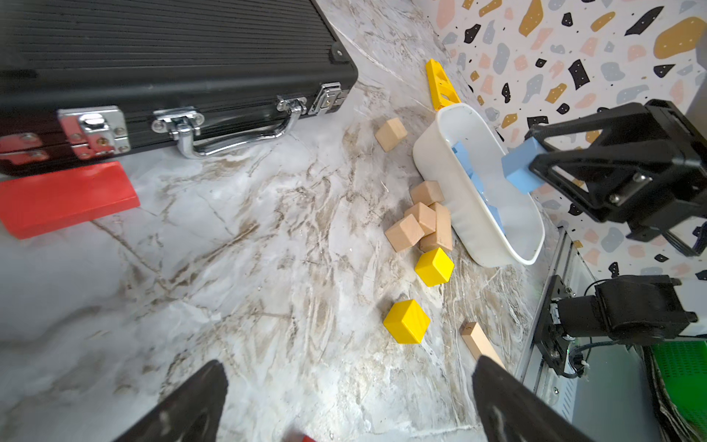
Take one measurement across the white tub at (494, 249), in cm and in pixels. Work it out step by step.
Physical size ~ 21.7 cm
Edges: (436, 117), (523, 263)
Size in pixels = sqrt((523 - 436)**2 + (263 - 117)**2) = 170 px
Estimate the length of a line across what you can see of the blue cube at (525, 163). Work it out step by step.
Physical size ~ 4.0 cm
Edges: (514, 149), (541, 185)
Size in pixels = sqrt((541 - 514)**2 + (185 - 149)**2) = 45 px
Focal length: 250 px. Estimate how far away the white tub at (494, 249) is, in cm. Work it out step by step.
Distance = focal length * physical size / size in pixels = 250 * 21.7 / 170 = 31.9 cm
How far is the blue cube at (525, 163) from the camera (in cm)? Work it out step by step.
Distance = focal length * physical size / size in pixels = 250 * 4.0 / 45 = 22.2 cm
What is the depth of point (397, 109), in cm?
42.3
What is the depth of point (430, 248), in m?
0.32
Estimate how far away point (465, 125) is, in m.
0.44
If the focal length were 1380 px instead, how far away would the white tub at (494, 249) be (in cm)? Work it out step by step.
Distance = focal length * physical size / size in pixels = 1380 * 21.7 / 170 = 176.2 cm
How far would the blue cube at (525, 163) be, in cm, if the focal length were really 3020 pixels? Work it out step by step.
Distance = focal length * physical size / size in pixels = 3020 * 4.0 / 45 = 268.4 cm
